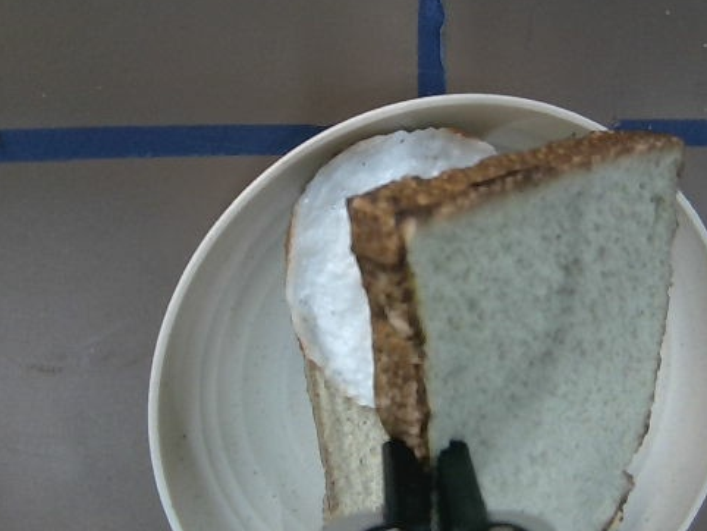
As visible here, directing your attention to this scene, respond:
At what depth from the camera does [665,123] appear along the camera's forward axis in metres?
0.242

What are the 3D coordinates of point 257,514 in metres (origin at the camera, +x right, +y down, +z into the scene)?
(-0.032, 0.083, 0.232)

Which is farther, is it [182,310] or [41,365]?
[41,365]

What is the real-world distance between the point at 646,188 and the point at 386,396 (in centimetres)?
8.6

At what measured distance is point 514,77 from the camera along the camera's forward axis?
23.0cm

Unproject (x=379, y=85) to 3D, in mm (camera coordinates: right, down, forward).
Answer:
(9, -60, 224)

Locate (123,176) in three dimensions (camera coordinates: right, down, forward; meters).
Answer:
(-0.073, -0.028, 0.218)

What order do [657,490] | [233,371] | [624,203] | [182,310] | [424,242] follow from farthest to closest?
1. [657,490]
2. [233,371]
3. [182,310]
4. [624,203]
5. [424,242]

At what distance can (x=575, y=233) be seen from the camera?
0.159 metres

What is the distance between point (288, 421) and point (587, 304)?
10.9 centimetres

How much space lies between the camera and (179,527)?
211 mm

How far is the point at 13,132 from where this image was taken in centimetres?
21.1

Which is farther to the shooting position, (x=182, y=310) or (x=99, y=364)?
(x=99, y=364)

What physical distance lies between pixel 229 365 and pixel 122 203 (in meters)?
0.063

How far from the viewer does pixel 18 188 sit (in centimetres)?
21.5

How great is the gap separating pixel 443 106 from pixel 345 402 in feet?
0.323

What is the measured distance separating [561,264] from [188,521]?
0.455 ft

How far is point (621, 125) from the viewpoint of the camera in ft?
0.785

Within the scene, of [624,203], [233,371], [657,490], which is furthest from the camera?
[657,490]

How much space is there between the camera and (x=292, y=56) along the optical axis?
0.219m

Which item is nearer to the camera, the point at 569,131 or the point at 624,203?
the point at 624,203

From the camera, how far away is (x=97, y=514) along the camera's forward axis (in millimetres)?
238

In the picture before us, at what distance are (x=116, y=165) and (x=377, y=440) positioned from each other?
12.1cm
